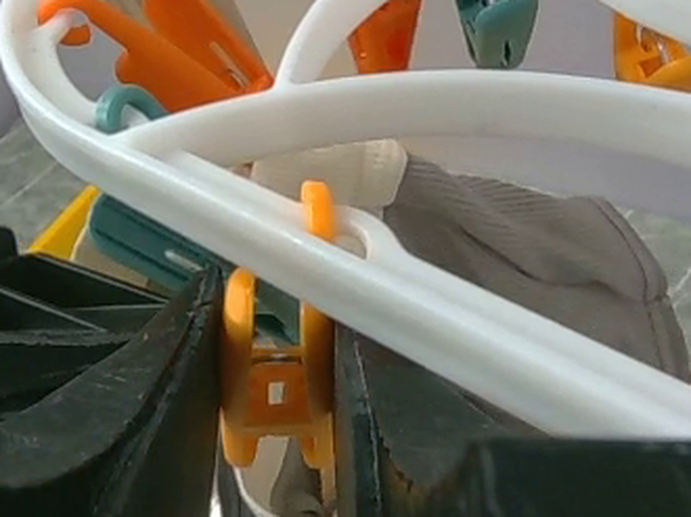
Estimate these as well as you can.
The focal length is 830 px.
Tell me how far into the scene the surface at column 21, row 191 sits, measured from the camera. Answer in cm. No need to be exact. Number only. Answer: 89
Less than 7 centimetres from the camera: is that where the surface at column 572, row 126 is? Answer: no
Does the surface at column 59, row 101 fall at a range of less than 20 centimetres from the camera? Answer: yes
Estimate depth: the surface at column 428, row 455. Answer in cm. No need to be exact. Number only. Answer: 7
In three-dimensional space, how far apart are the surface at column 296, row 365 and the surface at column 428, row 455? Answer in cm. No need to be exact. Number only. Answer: 6
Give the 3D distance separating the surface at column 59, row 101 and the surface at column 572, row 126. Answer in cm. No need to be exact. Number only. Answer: 9
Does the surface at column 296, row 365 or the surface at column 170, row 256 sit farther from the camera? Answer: surface at column 170, row 256
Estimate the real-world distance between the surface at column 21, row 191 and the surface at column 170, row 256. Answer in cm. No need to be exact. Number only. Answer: 80
